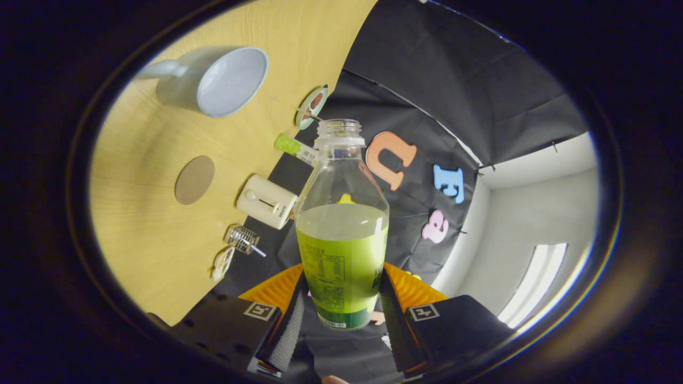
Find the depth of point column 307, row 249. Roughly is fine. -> That's 97 millimetres.
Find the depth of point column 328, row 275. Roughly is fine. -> That's 94 millimetres.
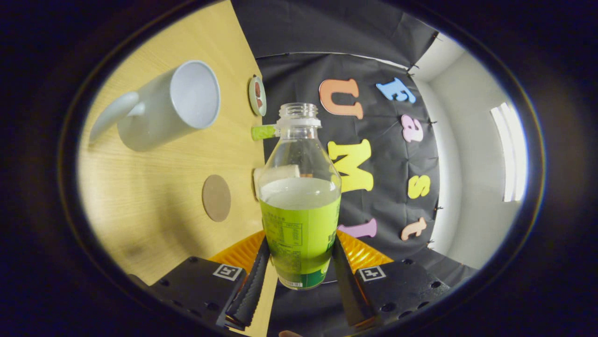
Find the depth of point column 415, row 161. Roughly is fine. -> That's 880 millimetres.
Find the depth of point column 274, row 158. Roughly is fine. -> That's 103 millimetres.
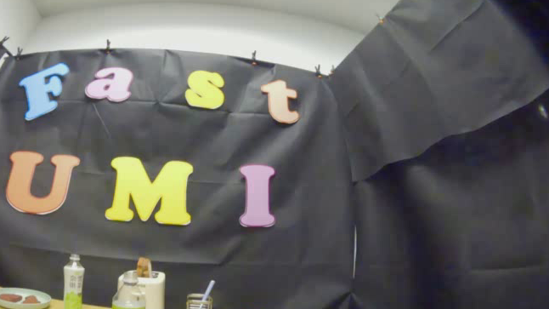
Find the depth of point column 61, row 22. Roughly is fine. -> That's 1326 millimetres.
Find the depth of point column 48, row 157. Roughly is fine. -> That's 843 millimetres.
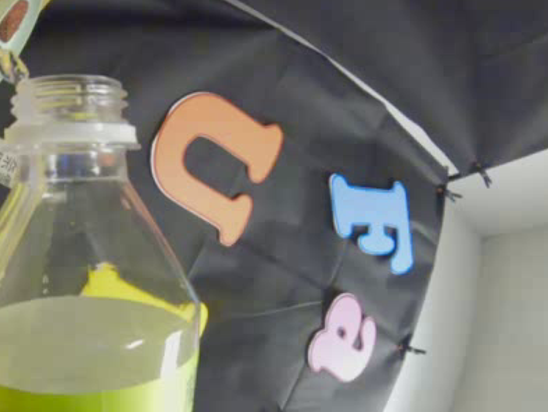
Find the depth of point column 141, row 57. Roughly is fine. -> That's 884 millimetres.
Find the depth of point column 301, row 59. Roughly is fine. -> That's 1173 millimetres.
